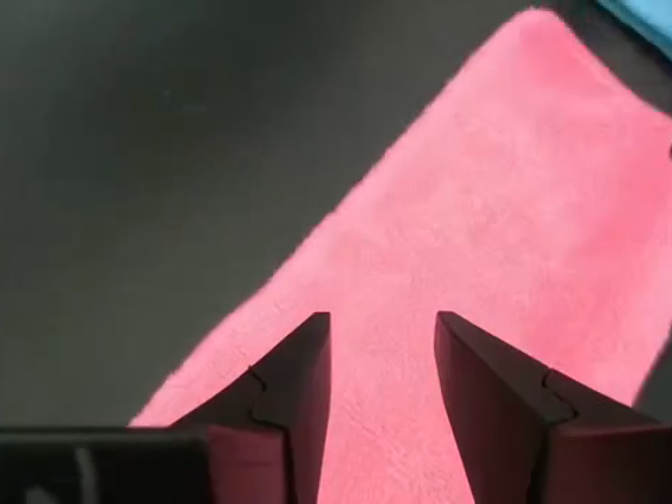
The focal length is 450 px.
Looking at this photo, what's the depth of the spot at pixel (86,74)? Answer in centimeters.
The camera is 20.7 cm from the spot at pixel (86,74).
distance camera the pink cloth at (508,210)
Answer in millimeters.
Around 201 mm.
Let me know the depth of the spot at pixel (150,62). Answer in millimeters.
The spot at pixel (150,62) sits about 212 mm away.
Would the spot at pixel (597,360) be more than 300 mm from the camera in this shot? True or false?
false
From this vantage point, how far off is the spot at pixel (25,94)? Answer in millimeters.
202 mm, roughly.
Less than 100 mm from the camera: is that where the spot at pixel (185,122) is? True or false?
false
